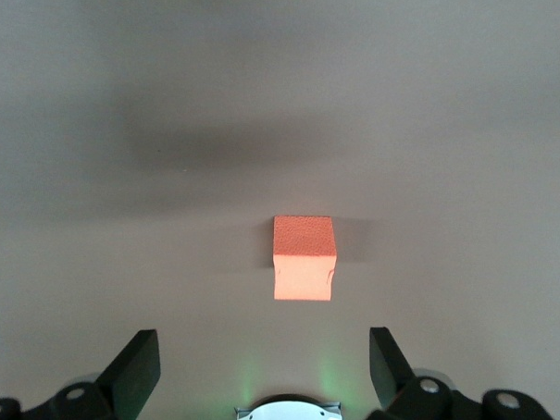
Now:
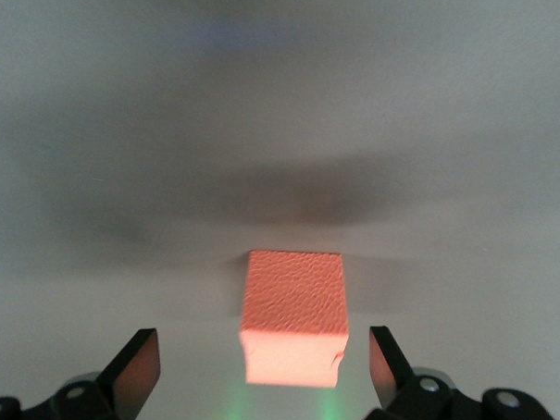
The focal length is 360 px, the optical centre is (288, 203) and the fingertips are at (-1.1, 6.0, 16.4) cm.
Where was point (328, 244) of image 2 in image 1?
[322, 210]
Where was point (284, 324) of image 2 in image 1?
[299, 251]
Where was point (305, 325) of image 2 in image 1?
[311, 251]
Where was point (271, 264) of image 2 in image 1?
[288, 222]
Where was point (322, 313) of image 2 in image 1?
[320, 246]
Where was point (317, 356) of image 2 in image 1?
[319, 274]
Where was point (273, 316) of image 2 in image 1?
[292, 248]
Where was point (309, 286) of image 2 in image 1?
[312, 233]
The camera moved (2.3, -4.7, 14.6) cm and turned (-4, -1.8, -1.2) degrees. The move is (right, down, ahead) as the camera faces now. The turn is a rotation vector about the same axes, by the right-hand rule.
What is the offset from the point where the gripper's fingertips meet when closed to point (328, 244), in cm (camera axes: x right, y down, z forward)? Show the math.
Same point in image 1: (322, 210)
Lens distortion: small
With the camera's turn undone = (322, 210) rotated by (4, 1.8, 1.2) degrees = (334, 186)
Parallax in y = 186 − 244 = -58 px
Pixels from centre = 186 − 203 = -17 px
Depth = (focal length × move down − pixels from centre × move ahead) ÷ parallax = (360 × (-4.7) − (-17) × 14.6) ÷ (-58) = (-1692 − (-248.2)) ÷ (-58) = -1443.8 ÷ (-58) = 24.9 cm
Right of the camera = (x − centre x) × depth ÷ focal length = (328 − 288) × 24.9 ÷ 360 = 2.8 cm
Down from the camera = (y − centre y) × depth ÷ focal length = (244 − 203) × 24.9 ÷ 360 = 2.8 cm
From the fingertips = (right, down, depth) − fingertips = (2.8, 2.8, 24.9) − (-1.1, 6.0, 16.4) = (3.9, -3.2, 8.5) cm
Is that point where the fingertips would close? no
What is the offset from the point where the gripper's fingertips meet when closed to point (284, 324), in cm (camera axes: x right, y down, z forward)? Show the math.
Same point in image 1: (299, 251)
Lens distortion: small
With the camera's turn undone = (299, 251) rotated by (4, 1.8, 1.2) degrees = (309, 226)
Parallax in y = 226 − 324 = -98 px
Pixels from centre = 226 − 203 = 23 px
Depth = (focal length × move down − pixels from centre × move ahead) ÷ parallax = (360 × (-4.7) − 23 × 14.6) ÷ (-98) = (-1692 − 335.8) ÷ (-98) = -2027.8 ÷ (-98) = 20.7 cm
Right of the camera = (x − centre x) × depth ÷ focal length = (284 − 288) × 20.7 ÷ 360 = -0.2 cm
Down from the camera = (y − centre y) × depth ÷ focal length = (324 − 203) × 20.7 ÷ 360 = 7.0 cm
From the fingertips = (right, down, depth) − fingertips = (-0.2, 7.0, 20.7) − (-1.1, 6.0, 16.4) = (0.9, 1.0, 4.3) cm
Is that point where the fingertips would close? no
